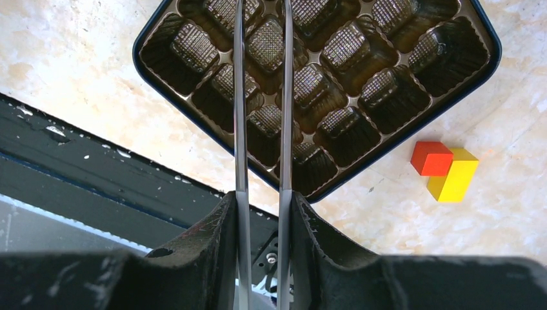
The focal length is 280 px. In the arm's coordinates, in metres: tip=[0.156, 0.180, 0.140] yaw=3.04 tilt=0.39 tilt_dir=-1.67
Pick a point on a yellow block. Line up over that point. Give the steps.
Yellow block: at (447, 187)
Going straight down, the gripper lands at: (268, 117)
Gap right in the image ≈ 0.179 m
Gap up in the image ≈ -0.065 m
Image right, in the arm's axes = (cos(yaw), sin(yaw)) = (cos(3.04), sin(3.04)) = (-0.995, 0.101)
Image up, in the arm's axes = (-sin(yaw), cos(yaw)) = (-0.101, -0.995)
Move = gap right × image right + gap up × image up = 0.179 × (-0.995, 0.101) + (-0.065) × (-0.101, -0.995) = (-0.172, 0.083) m
Target = tip + move = (0.156, 0.180) + (-0.172, 0.083) = (-0.016, 0.263) m
Distance to move = √((-0.172)² + 0.083²) = 0.191 m
Lined up already (within 0.02 m)? 0.191 ≥ 0.02, so no
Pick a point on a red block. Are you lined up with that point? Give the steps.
Red block: at (431, 156)
Going straight down, the gripper lands at: (268, 117)
Gap right in the image ≈ 0.152 m
Gap up in the image ≈ -0.030 m
Image right, in the arm's axes = (cos(yaw), sin(yaw)) = (cos(3.04), sin(3.04)) = (-0.995, 0.101)
Image up, in the arm's axes = (-sin(yaw), cos(yaw)) = (-0.101, -0.995)
Move = gap right × image right + gap up × image up = 0.152 × (-0.995, 0.101) + (-0.030) × (-0.101, -0.995) = (-0.148, 0.045) m
Target = tip + move = (0.156, 0.180) + (-0.148, 0.045) = (0.008, 0.225) m
Distance to move = √((-0.148)² + 0.045²) = 0.155 m
Lined up (within 0.02 m)? 0.155 ≥ 0.02, so no
